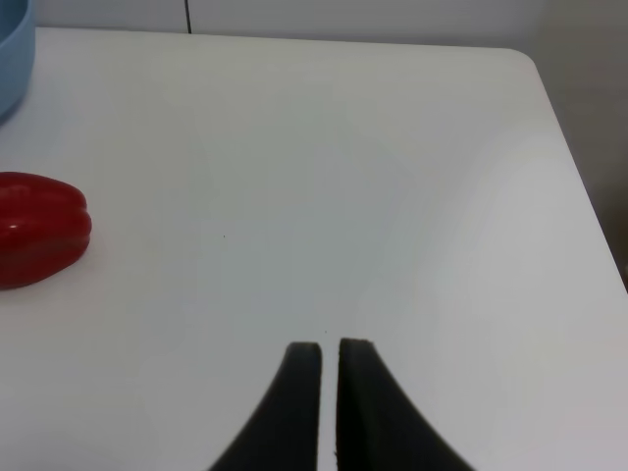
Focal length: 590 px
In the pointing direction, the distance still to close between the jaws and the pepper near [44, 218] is 27 centimetres.
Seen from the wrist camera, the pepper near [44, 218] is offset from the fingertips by 18 centimetres left.
